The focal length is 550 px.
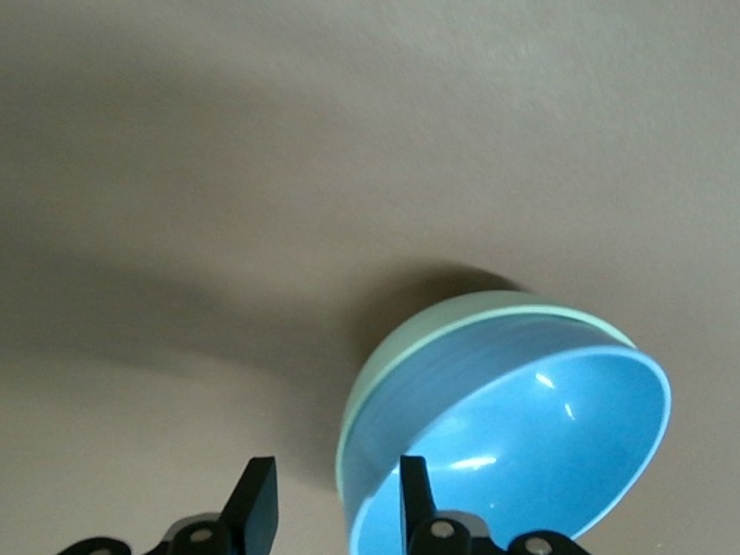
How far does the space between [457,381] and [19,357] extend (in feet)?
0.59

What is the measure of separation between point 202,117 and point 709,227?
9.14 inches

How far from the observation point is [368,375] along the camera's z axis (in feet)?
0.69

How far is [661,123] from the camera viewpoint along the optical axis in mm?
231

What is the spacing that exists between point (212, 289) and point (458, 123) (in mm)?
121

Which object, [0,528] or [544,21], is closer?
[544,21]

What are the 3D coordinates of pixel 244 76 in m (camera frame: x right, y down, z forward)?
(-0.045, -0.073, 0.197)

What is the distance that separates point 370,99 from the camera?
0.682ft

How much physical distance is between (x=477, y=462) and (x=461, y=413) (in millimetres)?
29

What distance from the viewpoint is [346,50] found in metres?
0.20

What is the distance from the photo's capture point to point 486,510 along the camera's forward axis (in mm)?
256

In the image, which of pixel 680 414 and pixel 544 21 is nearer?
pixel 544 21

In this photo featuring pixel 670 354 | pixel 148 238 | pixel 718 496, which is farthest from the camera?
pixel 718 496

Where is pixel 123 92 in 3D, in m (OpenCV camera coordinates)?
(-0.087, -0.066, 0.193)

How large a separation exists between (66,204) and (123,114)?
41mm

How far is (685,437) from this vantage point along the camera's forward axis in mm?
311

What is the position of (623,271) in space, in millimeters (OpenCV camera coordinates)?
(121, -3, 258)

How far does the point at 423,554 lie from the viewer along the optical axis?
0.11 m

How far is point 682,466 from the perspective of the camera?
32.1 centimetres

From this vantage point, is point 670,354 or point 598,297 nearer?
point 598,297

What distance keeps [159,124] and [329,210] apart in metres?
0.07

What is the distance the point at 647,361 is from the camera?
0.19 metres

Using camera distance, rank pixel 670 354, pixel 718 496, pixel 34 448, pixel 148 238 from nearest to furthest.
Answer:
1. pixel 148 238
2. pixel 34 448
3. pixel 670 354
4. pixel 718 496
